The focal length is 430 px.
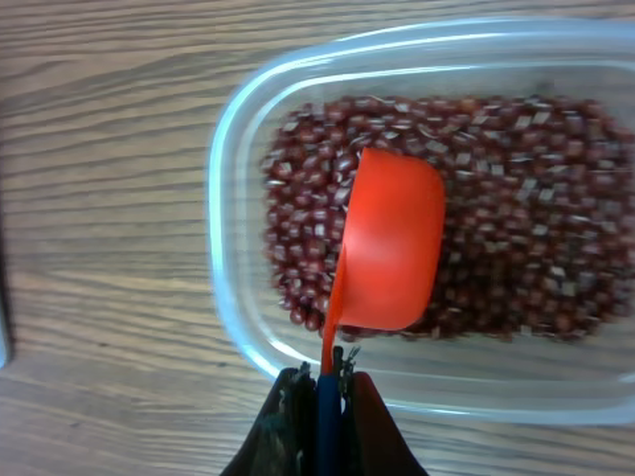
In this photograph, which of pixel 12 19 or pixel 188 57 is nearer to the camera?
pixel 188 57

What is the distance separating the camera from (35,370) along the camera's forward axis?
272mm

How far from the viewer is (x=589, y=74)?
6.79 inches

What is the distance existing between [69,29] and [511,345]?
28.0cm

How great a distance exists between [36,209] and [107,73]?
9.1 centimetres

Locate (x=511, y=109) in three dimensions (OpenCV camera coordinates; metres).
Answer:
(0.070, -0.047, 0.152)

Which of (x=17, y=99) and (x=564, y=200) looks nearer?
(x=564, y=200)

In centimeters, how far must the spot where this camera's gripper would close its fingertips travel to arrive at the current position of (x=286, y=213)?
9.7

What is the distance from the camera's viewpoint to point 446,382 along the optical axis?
20.4 centimetres

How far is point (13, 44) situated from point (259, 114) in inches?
6.08

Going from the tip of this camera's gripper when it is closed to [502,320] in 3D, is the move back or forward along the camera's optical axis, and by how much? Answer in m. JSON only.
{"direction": "forward", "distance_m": 0.067}

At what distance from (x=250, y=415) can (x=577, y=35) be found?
0.241 meters

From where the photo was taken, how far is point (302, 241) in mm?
178

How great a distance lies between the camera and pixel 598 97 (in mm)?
172

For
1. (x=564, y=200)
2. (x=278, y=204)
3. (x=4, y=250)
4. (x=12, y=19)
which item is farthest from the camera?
(x=4, y=250)

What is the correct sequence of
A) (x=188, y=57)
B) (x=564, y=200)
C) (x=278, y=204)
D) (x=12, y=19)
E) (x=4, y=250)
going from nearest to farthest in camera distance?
1. (x=564, y=200)
2. (x=278, y=204)
3. (x=188, y=57)
4. (x=12, y=19)
5. (x=4, y=250)

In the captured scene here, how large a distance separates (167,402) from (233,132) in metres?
0.156

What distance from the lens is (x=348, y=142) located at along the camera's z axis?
6.54 inches

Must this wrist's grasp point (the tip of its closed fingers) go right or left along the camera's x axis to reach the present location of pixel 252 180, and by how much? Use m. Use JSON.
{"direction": "left", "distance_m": 0.037}

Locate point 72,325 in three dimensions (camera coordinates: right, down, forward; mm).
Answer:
(-145, 52, 261)

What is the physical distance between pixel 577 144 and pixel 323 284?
0.108m

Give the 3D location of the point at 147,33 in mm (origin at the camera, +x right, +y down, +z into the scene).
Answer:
(-88, -106, 225)

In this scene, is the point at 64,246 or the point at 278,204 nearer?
the point at 278,204

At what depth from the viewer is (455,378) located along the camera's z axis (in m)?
0.203

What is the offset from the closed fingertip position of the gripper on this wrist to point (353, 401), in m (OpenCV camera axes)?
(0.002, -0.005, -0.017)

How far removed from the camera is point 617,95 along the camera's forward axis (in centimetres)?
17.0

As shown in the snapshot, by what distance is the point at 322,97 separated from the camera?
203 millimetres
